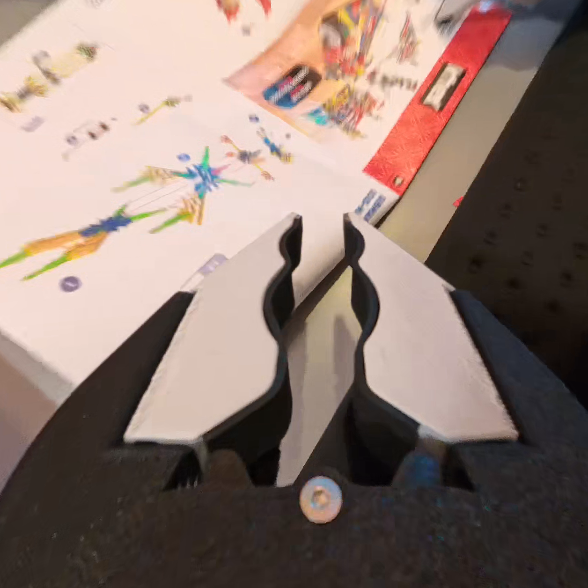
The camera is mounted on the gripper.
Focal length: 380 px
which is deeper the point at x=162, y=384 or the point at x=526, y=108 point at x=526, y=108
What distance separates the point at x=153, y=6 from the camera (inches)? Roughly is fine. 11
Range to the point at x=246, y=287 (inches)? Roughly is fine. 4
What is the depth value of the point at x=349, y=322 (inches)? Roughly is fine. 9
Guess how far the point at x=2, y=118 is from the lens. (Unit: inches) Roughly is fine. 10
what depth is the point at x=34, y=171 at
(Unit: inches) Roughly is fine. 10
